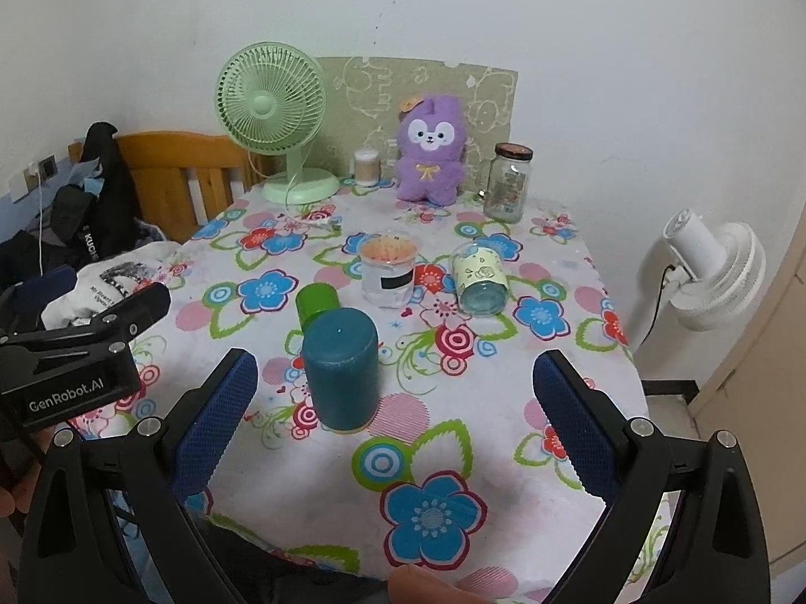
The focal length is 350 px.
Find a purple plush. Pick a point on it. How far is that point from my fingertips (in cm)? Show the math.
Where the fingertips would meet: at (397, 351), depth ≈ 12.9 cm
Purple plush: at (432, 156), depth ≈ 65.5 cm
Ahead = object depth - fingertip depth = 65.5 - 12.9 = 52.6 cm
Right of the fingertips ≈ 7.3 cm
Down from the fingertips ≈ -22.9 cm
Straight-line distance = sqrt(ahead^2 + right^2 + down^2) = sqrt(52.6^2 + 7.3^2 + (-22.9)^2) = 57.8 cm
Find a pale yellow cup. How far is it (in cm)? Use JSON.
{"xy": [479, 280], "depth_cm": 39.4}
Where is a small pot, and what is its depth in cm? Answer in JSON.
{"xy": [367, 166], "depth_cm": 74.8}
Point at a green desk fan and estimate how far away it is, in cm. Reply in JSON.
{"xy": [273, 119], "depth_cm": 55.1}
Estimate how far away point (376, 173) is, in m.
0.767
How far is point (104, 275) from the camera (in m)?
0.544
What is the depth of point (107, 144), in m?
0.746
